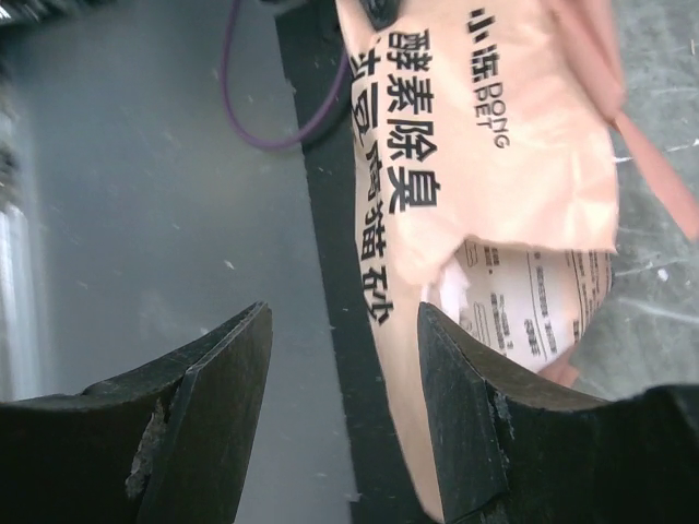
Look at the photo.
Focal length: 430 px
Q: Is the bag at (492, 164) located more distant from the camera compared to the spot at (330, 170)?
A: Nope.
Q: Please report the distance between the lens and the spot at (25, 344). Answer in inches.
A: 19.3 in.
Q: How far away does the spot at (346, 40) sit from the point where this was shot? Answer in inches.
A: 9.2 in.
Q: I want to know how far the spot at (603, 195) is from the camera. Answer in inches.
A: 7.4 in.
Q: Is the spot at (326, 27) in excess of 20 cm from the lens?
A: Yep.
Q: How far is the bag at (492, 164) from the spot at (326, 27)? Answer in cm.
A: 25.8 cm.
